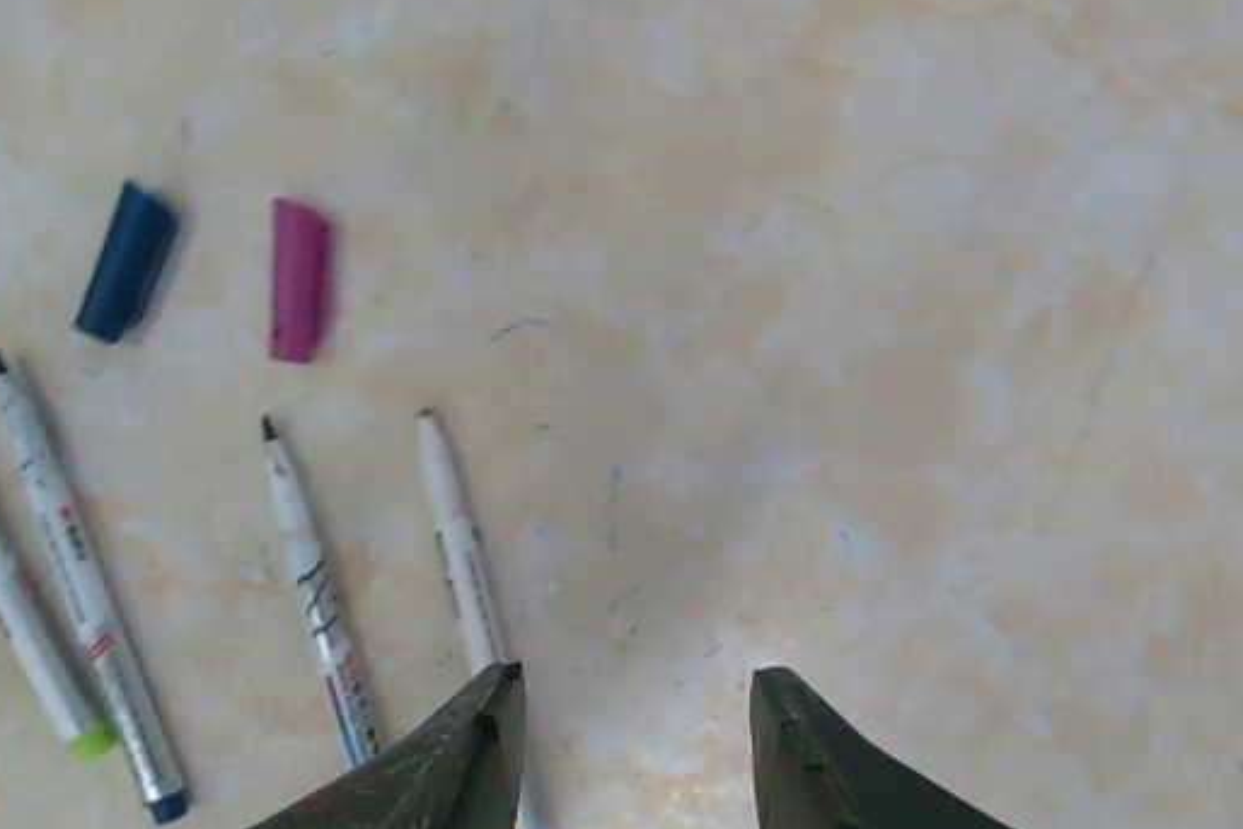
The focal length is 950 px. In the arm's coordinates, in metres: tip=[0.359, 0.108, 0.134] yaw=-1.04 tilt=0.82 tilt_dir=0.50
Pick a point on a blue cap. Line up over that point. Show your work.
Blue cap: pixel (141, 233)
Where the gripper would land: (630, 599)
Error right in the image ≈ -0.128 m
Error up in the image ≈ 0.097 m
Image right, in the arm's axes = (cos(yaw), sin(yaw)) = (cos(-1.04), sin(-1.04)) = (0.506, -0.862)
Image up, in the arm's axes = (-sin(yaw), cos(yaw)) = (0.862, 0.506)
Move = error right × image right + error up × image up = -0.128 × (0.506, -0.862) + 0.097 × (0.862, 0.506) = (0.019, 0.159) m
Goal = tip + move = (0.359, 0.108) + (0.019, 0.159) = (0.378, 0.267) m
Length of the move = √(0.019² + 0.159²) = 0.160 m
Lined up before the move (within 0.02 m)? 0.160 ≥ 0.02, so no
